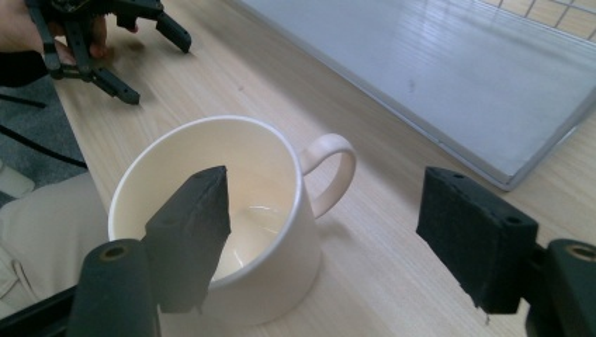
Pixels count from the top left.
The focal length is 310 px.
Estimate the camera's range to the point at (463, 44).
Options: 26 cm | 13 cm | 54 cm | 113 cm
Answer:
26 cm
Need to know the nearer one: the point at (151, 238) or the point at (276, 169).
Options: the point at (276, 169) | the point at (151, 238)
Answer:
the point at (151, 238)
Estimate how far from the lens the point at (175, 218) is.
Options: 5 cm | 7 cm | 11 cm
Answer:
7 cm
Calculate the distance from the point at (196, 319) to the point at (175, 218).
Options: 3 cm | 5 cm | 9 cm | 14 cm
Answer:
14 cm
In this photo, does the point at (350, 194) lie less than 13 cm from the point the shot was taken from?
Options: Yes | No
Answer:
No
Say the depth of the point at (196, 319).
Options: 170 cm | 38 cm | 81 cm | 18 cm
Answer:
18 cm
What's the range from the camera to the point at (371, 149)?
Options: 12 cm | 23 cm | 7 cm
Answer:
23 cm
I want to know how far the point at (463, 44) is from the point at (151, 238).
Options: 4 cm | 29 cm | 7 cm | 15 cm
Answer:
29 cm
